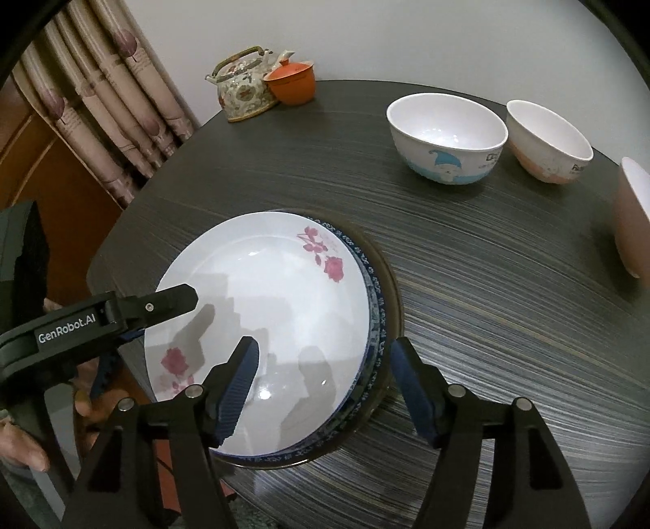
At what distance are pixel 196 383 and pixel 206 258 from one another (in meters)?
0.097

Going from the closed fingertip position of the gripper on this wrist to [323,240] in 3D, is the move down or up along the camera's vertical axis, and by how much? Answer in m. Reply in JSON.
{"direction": "up", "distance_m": 0.057}

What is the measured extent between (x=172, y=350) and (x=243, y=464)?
99 millimetres

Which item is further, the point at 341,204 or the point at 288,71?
the point at 288,71

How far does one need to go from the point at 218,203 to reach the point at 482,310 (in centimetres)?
29.0

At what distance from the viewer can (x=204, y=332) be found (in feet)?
0.562

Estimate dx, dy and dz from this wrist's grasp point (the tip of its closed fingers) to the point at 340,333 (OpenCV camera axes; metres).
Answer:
(0.010, -0.001, 0.013)

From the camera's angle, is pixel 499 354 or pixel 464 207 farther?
pixel 464 207

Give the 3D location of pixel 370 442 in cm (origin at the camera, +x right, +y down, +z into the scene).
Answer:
(3.1, 10.9, 13.2)

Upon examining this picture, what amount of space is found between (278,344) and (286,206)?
138 mm

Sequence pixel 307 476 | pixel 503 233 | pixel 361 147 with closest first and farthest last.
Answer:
pixel 307 476
pixel 503 233
pixel 361 147

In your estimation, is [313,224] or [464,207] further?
[464,207]

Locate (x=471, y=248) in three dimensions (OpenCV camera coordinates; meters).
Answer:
(0.118, -0.019, 0.172)

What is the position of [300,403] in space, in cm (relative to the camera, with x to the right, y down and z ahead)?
(-1.3, 7.7, 13.2)

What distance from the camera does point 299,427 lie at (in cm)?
11.6

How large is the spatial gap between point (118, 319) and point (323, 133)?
303mm

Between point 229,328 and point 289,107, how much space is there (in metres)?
0.373

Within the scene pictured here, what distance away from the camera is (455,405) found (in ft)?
0.209

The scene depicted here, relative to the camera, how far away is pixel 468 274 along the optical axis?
0.165 m

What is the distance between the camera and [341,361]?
0.437 feet

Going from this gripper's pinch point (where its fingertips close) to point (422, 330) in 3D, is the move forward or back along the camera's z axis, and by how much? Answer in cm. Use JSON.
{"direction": "forward", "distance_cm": 2.8}

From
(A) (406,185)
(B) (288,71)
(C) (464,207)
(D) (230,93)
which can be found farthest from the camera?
(D) (230,93)

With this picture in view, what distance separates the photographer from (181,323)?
0.561ft

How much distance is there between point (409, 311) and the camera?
0.165 m

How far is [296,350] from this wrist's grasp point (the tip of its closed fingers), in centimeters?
3.3

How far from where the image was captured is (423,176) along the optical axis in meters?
0.217

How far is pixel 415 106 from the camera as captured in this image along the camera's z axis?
0.650ft
